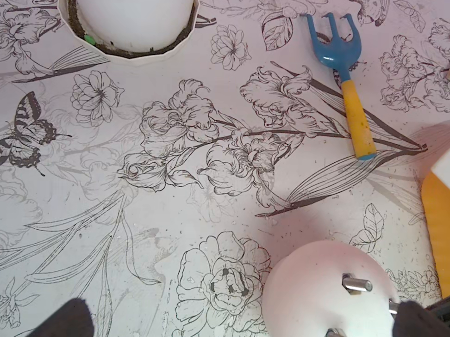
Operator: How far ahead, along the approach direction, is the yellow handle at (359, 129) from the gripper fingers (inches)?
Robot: 12.0in
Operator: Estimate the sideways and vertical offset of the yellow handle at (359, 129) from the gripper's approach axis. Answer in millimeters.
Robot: right 149mm, then down 80mm
